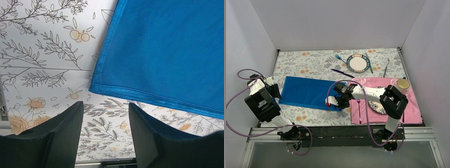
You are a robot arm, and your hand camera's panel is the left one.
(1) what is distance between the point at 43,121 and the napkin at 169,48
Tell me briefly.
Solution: Approximately 18.8 centimeters.
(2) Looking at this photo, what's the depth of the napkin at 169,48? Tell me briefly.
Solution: It's roughly 17.3 centimeters from the lens.
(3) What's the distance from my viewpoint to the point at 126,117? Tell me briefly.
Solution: Around 23.0 centimeters.
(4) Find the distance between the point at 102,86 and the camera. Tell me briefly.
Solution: The camera is 17.3 centimeters from the point at 102,86.
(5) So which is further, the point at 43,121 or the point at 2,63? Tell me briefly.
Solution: Probably the point at 43,121.
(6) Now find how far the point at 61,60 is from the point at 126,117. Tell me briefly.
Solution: About 13.2 centimeters apart.
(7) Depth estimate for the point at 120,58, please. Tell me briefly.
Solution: Roughly 16.5 centimeters from the viewpoint.
